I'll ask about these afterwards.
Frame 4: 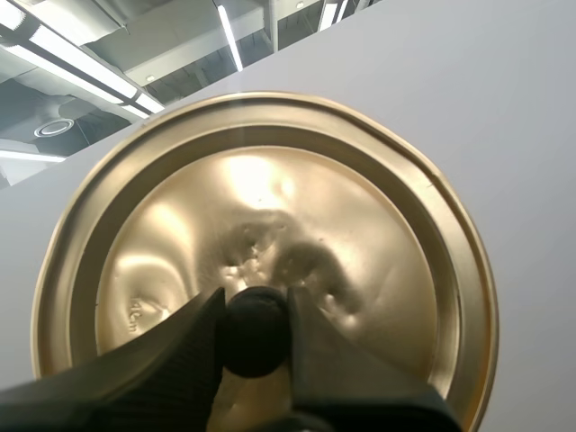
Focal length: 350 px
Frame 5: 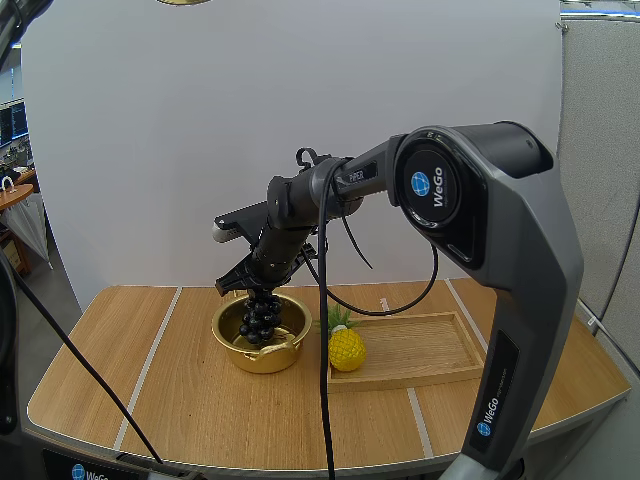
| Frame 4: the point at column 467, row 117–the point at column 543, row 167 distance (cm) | 9 |
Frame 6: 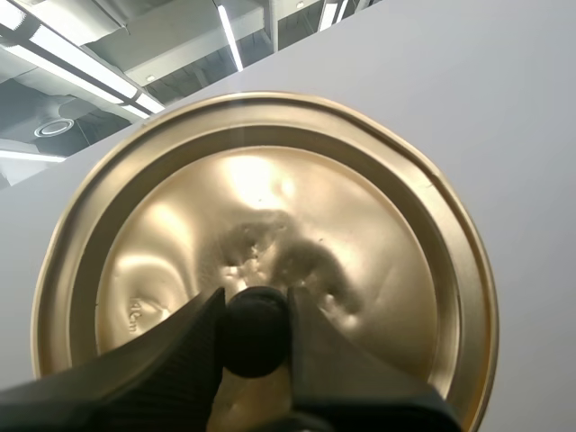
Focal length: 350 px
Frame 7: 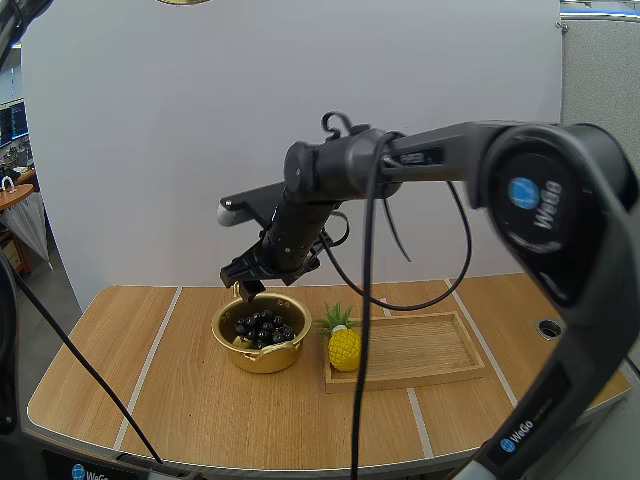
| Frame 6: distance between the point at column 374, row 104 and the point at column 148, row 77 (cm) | 143 |
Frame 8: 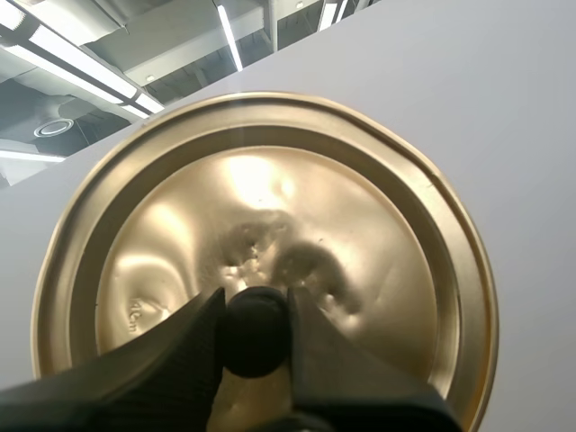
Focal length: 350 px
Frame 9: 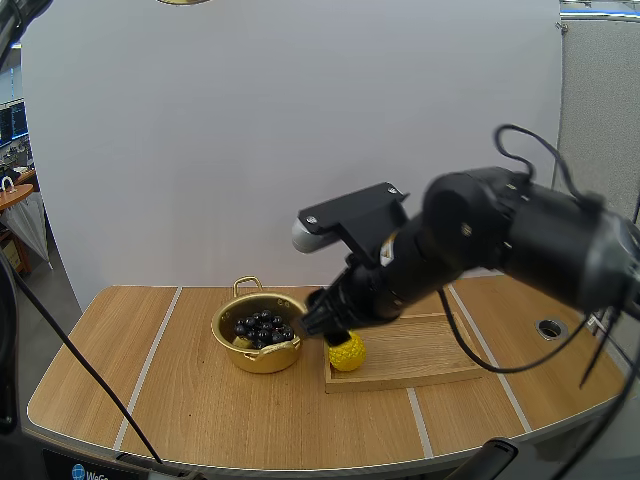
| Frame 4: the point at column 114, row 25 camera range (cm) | 120 |
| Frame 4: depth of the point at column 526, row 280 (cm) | 35 |
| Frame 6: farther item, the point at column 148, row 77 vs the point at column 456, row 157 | point at column 148, row 77 |
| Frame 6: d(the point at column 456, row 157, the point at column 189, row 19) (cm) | 124 |
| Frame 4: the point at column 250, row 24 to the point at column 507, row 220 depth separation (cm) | 111 |
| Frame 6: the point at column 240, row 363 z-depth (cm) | 11 |
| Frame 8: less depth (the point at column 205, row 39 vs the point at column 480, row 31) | point at column 480, row 31 |
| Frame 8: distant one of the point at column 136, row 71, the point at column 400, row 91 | point at column 136, row 71 |
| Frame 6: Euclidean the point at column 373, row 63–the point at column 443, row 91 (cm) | 9 |
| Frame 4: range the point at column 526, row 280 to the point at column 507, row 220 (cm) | 6 |
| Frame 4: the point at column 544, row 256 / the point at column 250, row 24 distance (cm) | 147 |
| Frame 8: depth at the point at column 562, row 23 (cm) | 41 |
